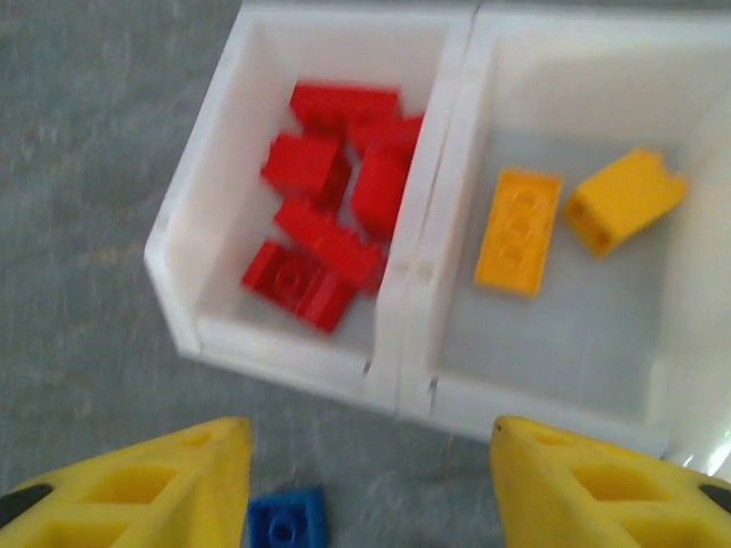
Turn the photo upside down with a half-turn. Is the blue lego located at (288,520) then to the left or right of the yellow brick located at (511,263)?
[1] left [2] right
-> [2]
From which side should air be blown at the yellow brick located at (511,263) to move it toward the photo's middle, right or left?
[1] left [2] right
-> [2]
